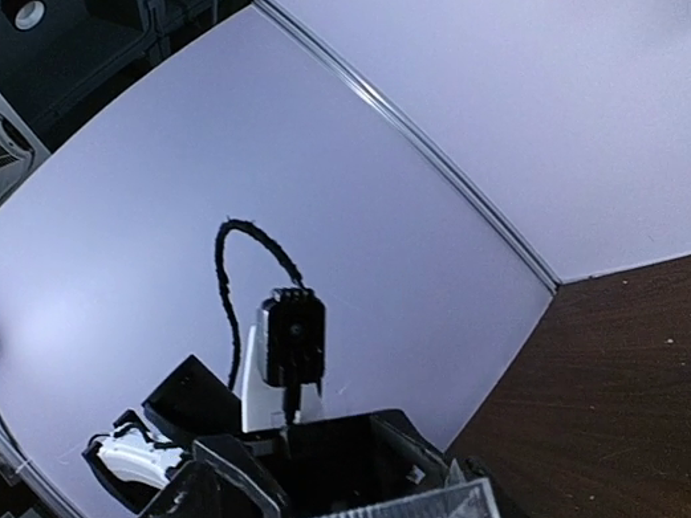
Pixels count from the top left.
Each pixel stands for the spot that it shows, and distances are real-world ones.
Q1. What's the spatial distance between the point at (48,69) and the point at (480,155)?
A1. My estimate is 286.3 cm.

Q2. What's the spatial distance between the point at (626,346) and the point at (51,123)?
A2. My estimate is 315.9 cm.

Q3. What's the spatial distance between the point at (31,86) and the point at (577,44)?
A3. My estimate is 304.9 cm.

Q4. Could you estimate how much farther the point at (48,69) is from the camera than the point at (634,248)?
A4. Around 163.9 cm, I think.

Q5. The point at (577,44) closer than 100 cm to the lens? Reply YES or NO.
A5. YES

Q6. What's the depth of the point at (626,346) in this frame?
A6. Depth: 57.6 cm.

